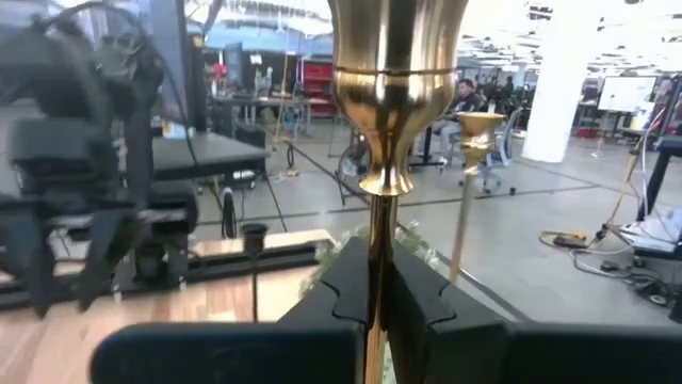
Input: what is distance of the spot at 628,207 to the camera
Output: 3406 mm.
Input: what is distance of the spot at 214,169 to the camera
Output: 1046 mm.
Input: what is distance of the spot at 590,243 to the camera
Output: 2922 mm.
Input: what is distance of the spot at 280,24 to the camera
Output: 4612 mm.
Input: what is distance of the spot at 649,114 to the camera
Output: 2662 mm.
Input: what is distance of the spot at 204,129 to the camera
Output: 1491 mm.
